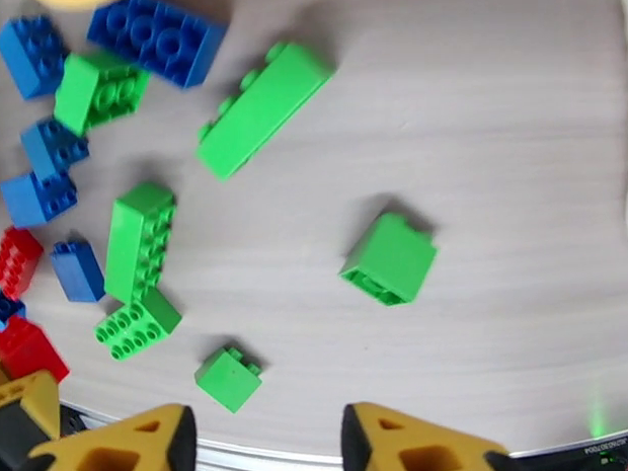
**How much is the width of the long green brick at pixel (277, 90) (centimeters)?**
2.1 cm

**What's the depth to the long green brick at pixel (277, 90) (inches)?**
6.2 in

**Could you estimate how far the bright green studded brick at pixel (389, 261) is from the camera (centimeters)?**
17.9 cm

